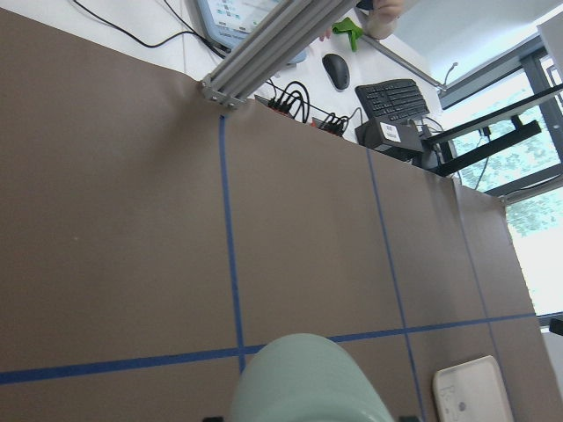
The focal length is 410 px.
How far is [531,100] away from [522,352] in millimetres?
679

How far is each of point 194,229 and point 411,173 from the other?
2.177ft

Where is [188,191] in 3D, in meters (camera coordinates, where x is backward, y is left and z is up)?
(-0.548, 0.124, 0.029)

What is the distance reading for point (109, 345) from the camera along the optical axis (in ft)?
1.370

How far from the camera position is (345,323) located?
2.199 feet

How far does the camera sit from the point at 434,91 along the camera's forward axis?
65.30 inches

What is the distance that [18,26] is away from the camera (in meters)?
0.467

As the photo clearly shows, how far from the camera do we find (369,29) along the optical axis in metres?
1.365

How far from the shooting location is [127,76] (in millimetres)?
545

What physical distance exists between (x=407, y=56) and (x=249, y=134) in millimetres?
1140

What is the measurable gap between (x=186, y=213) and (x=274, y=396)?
42.7 cm

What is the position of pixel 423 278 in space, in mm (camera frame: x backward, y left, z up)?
(-888, -309, -143)

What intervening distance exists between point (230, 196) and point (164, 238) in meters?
0.129

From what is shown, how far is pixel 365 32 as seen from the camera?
1378 millimetres

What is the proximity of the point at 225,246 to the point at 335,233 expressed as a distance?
9.67 inches

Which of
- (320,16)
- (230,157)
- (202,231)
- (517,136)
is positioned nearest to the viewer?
(320,16)

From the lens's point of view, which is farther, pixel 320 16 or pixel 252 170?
pixel 252 170

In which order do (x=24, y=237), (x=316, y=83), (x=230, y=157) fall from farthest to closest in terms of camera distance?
(x=316, y=83) → (x=230, y=157) → (x=24, y=237)

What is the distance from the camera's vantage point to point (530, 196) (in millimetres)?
1353

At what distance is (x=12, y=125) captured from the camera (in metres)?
0.426

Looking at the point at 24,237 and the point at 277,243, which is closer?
the point at 24,237

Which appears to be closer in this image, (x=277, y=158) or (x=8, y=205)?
(x=8, y=205)

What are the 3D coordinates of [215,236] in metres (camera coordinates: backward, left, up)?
(-0.552, 0.090, -0.032)
